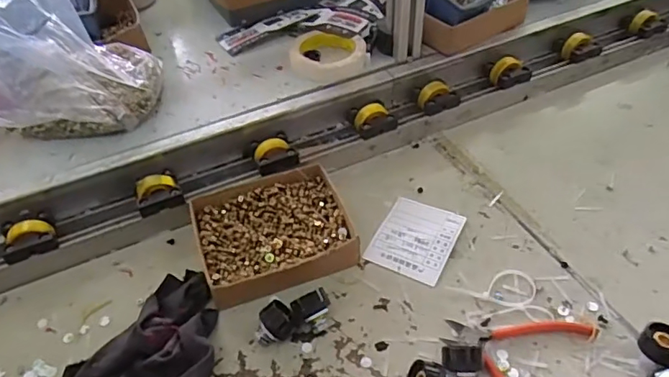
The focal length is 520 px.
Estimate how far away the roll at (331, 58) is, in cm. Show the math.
Edge pixels: (288, 53), (369, 62)
Real size ~ 11.7 cm
Size in the image = sqrt((369 - 288)**2 + (62 - 53)**2) = 81 px
Distance from the camera = focal length * real size / size in the image = 520 * 11.7 / 81 = 75.1 cm
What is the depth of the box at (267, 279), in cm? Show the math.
Edge pixels: (202, 258), (347, 212)
Real size ~ 17.9 cm
Size in the image = sqrt((347 - 202)**2 + (258 - 212)**2) = 152 px
Distance from the camera = focal length * real size / size in the image = 520 * 17.9 / 152 = 61.2 cm
